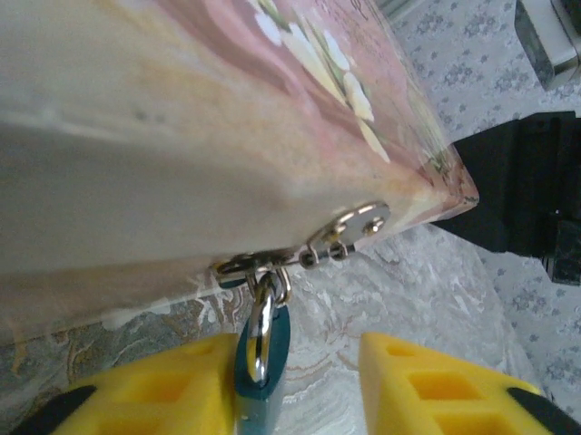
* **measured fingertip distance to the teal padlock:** 0.8 inches.
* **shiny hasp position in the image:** x=349, y=227
